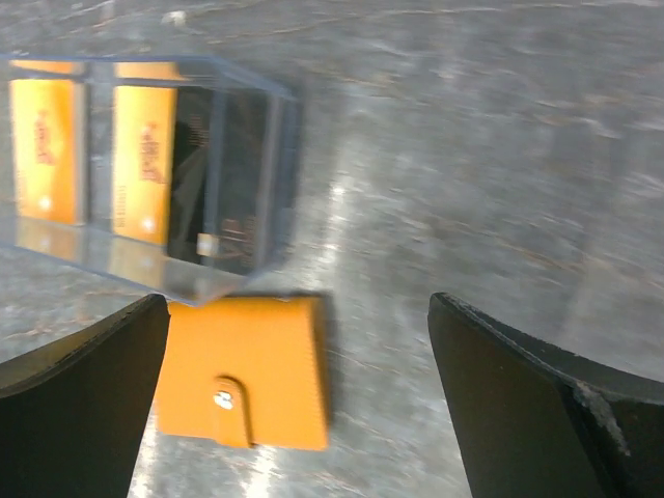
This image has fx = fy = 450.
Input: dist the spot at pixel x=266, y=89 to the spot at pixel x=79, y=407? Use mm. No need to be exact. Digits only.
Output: 172
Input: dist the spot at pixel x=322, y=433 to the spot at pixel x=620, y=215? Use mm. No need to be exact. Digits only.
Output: 159
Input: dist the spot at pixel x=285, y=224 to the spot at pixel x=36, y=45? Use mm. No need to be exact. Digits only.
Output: 204
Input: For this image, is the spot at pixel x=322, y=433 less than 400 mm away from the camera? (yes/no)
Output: Yes.
